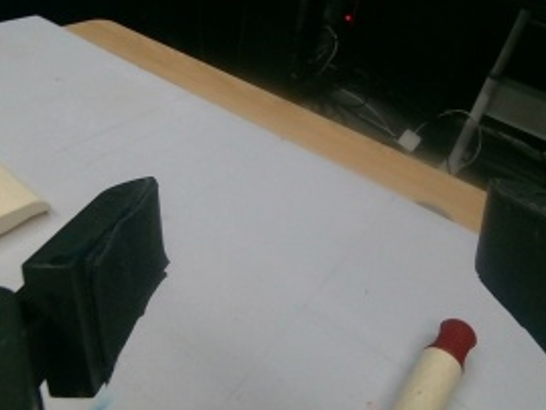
Query: Which of these two is further from the camera: the spot at pixel (352, 153), the spot at pixel (445, 130)?
Options: the spot at pixel (352, 153) | the spot at pixel (445, 130)
Result: the spot at pixel (445, 130)
Query: Less than 100 centimetres between the lens and the spot at pixel (433, 155)?
Options: Yes | No
Result: No
Query: Distance from camera: which is greater, the spot at pixel (212, 216) or the spot at pixel (153, 17)?
Options: the spot at pixel (212, 216) | the spot at pixel (153, 17)
Result: the spot at pixel (153, 17)
Query: Looking at this photo, what's the depth of the spot at pixel (17, 315)?
Options: 6 centimetres | 4 centimetres | 10 centimetres
Result: 6 centimetres
Query: What's the spatial distance between the spot at pixel (433, 155) and the spot at pixel (439, 78)?
Options: 17 centimetres | 30 centimetres
Result: 30 centimetres
Query: Would you say the spot at pixel (439, 78) sits under 76 centimetres away from the camera?
Options: No | Yes
Result: No
Query: How long would a straight line from the spot at pixel (153, 17) to the spot at pixel (352, 153) be?
Options: 293 centimetres | 134 centimetres | 198 centimetres | 91 centimetres
Result: 134 centimetres
